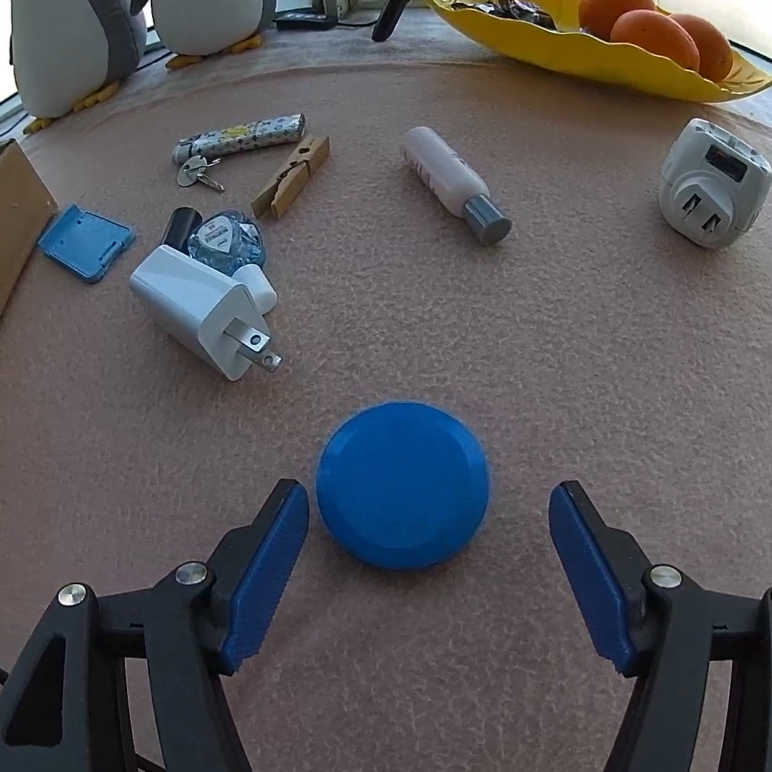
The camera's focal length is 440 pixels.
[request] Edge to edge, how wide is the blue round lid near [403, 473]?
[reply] About 4.8cm.
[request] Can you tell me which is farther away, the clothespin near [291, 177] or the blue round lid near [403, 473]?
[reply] The clothespin, by depth.
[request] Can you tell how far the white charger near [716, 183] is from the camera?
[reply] Around 15.4cm.
